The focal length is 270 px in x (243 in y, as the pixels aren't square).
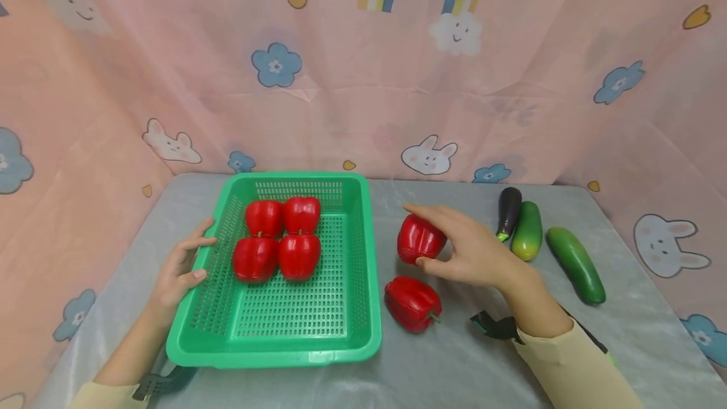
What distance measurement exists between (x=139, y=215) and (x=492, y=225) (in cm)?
75.0

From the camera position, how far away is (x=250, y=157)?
0.648 m

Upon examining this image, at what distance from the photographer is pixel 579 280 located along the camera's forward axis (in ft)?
1.615

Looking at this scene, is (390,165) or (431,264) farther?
(390,165)

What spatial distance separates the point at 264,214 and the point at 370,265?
0.228 m

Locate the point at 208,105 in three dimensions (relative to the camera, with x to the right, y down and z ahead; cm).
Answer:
(-28.4, -21.5, 53.7)

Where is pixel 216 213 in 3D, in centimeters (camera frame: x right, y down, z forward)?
(-23.5, 1.7, 47.1)

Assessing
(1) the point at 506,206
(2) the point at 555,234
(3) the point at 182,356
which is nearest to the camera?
(3) the point at 182,356

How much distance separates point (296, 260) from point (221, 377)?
209 mm

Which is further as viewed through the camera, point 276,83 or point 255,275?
point 276,83

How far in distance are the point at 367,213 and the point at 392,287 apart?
0.141 meters

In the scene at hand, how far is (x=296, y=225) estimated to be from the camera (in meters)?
0.509

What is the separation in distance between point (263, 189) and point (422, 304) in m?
0.373

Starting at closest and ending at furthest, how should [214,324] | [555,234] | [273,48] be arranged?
[214,324]
[273,48]
[555,234]

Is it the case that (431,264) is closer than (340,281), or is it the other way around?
(431,264)

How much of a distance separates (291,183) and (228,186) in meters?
0.115

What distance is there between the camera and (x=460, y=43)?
45.3 cm

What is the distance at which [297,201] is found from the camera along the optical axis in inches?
20.91

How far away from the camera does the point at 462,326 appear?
17.74 inches

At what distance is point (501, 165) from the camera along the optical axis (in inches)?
25.26

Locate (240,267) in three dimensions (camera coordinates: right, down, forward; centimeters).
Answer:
(-18.4, 11.4, 44.9)

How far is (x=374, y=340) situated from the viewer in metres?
0.349

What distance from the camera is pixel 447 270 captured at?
359 millimetres
